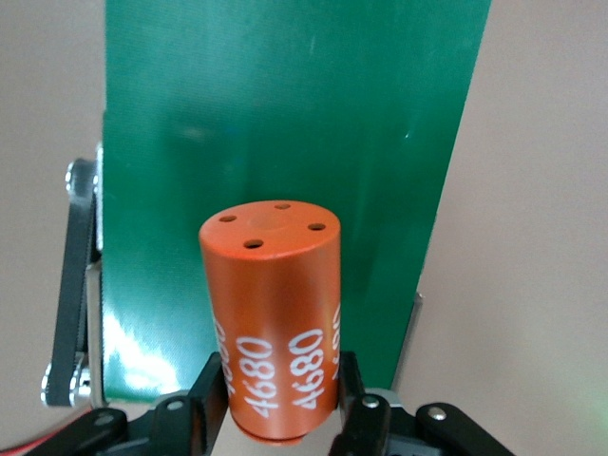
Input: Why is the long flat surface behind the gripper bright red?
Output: It isn't red; that surface is green.
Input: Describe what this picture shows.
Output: An orange cylinder with white numbers on its side sits between black gripper fingers, with a green conveyor-like surface behind it and a plain light floor around.
Input: which one closer to camera, the spot at (172, 310) or the spot at (550, 175)?
Output: The spot at (172, 310)
Input: The spot at (581, 263) or the orange cylinder at (275, 323): which one is nearer the camera?
Output: The orange cylinder at (275, 323)
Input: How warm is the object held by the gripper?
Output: I can't tell its temperature from a photo.
Input: I'm wondering how far the orange cylinder at (275, 323) is from the spot at (305, 150).
Output: Approximately 80mm
Input: Checking: how far is the spot at (417, 388) from my camera right now?
Output: Approximately 293mm
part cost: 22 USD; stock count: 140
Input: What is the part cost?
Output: The part cost is 22 USD.
